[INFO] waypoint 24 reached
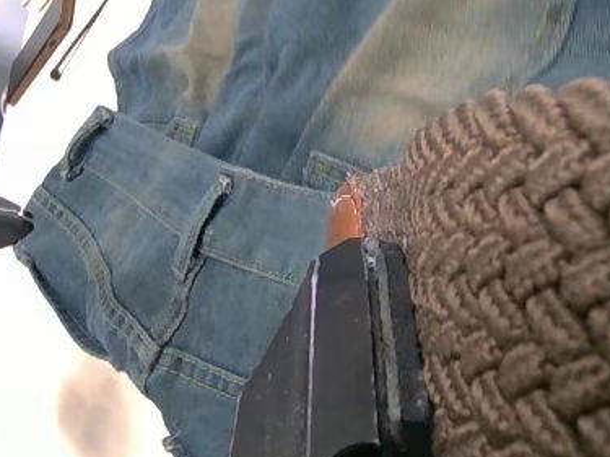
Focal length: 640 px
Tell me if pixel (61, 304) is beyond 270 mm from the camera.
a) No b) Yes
b) Yes
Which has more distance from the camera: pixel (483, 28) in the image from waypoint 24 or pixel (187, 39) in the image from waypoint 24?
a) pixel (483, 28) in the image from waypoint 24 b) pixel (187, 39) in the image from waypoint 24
b) pixel (187, 39) in the image from waypoint 24
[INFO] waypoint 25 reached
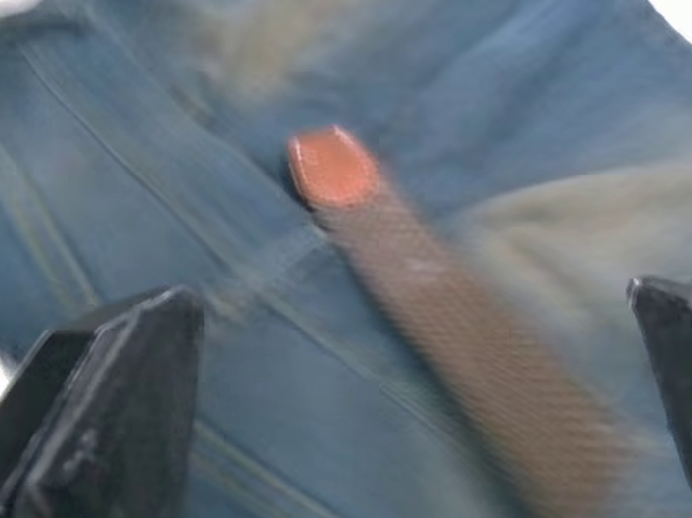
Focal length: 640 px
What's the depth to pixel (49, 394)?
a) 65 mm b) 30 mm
a) 65 mm
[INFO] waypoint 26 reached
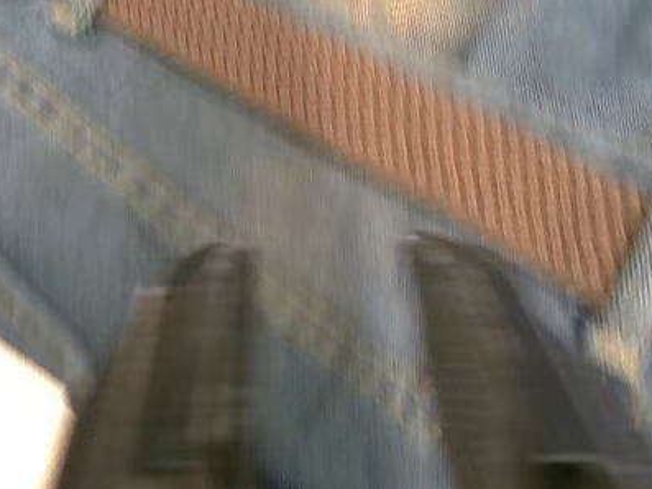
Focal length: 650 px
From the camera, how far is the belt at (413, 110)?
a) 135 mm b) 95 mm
a) 135 mm
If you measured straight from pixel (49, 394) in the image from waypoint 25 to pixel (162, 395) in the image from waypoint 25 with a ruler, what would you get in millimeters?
20 mm
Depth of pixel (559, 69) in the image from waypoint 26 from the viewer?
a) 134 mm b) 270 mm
a) 134 mm
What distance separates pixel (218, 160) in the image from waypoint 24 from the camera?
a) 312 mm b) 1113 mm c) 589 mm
a) 312 mm
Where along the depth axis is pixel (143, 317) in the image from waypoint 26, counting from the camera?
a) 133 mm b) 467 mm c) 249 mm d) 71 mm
d) 71 mm
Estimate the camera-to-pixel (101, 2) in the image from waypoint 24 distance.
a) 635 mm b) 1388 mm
a) 635 mm
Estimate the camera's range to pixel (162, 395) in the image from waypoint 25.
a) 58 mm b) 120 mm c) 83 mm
c) 83 mm
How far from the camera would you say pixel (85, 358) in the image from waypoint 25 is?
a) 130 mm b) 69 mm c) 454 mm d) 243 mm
b) 69 mm
